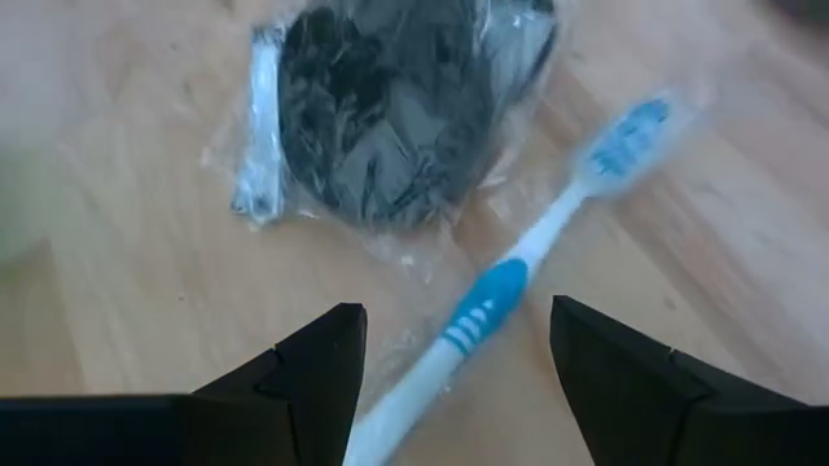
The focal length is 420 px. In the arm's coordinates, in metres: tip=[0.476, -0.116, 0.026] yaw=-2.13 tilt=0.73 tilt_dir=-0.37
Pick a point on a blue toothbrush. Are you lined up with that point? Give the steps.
Blue toothbrush: pixel (499, 304)
Going straight down, the gripper lands at: (462, 322)
Error right in the image ≈ 0.012 m
Error up in the image ≈ 0.005 m
Image right, in the arm's axes = (cos(yaw), sin(yaw)) = (cos(-2.13), sin(-2.13)) = (-0.531, -0.848)
Image up, in the arm's axes = (-sin(yaw), cos(yaw)) = (0.848, -0.531)
Move = error right · image right + error up · image up = 0.012 · (-0.531, -0.848) + 0.005 · (0.848, -0.531) = (-0.002, -0.013) m
New position = tip + move = (0.476, -0.116) + (-0.002, -0.013) = (0.474, -0.129) m
Length of the move = √((-0.002)² + (-0.013)²) = 0.013 m
Lined up (within 0.02 m)? 0.013 < 0.02, so yes
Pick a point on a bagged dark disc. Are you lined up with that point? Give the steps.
Bagged dark disc: pixel (382, 105)
Going straight down, the gripper lands at: (462, 322)
Error right in the image ≈ -0.025 m
Error up in the image ≈ 0.078 m
Image right, in the arm's axes = (cos(yaw), sin(yaw)) = (cos(-2.13), sin(-2.13)) = (-0.531, -0.848)
Image up, in the arm's axes = (-sin(yaw), cos(yaw)) = (0.848, -0.531)
Move = error right · image right + error up · image up = -0.025 · (-0.531, -0.848) + 0.078 · (0.848, -0.531) = (0.079, -0.020) m
New position = tip + move = (0.476, -0.116) + (0.079, -0.020) = (0.555, -0.136) m
Length of the move = √(0.079² + (-0.020)²) = 0.081 m
Lined up (within 0.02 m)? 0.081 ≥ 0.02, so no
